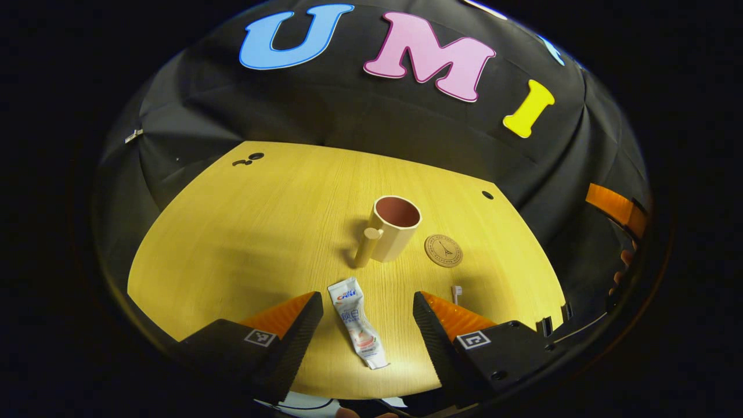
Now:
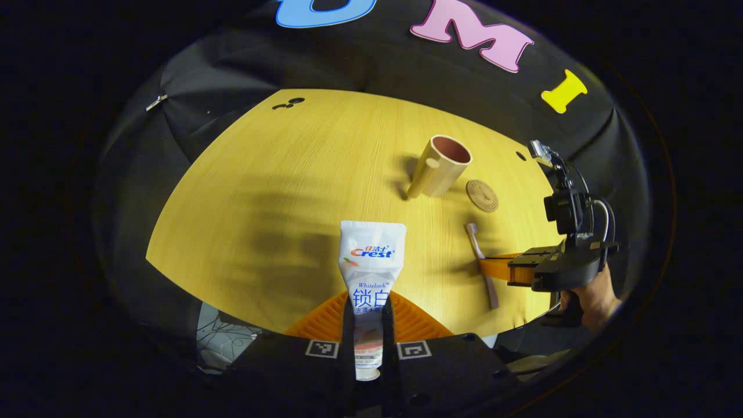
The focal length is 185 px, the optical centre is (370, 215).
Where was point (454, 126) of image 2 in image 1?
[414, 175]
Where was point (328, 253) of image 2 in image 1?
hidden
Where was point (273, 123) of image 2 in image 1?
[232, 182]
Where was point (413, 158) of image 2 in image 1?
[364, 220]
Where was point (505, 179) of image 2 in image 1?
[471, 225]
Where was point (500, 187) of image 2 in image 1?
[464, 236]
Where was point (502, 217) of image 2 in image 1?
[467, 270]
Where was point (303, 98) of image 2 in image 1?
[262, 154]
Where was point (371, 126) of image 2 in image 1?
[325, 185]
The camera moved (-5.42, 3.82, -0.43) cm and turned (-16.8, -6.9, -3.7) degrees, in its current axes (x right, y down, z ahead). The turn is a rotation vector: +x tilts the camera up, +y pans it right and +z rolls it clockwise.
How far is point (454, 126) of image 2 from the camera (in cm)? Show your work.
Same point in image 1: (414, 175)
Lens distortion: too large to triangulate
Depth: about 50.0 cm
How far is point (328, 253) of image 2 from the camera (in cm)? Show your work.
Same point in image 1: hidden, so can't triangulate
Depth: about 25.6 cm
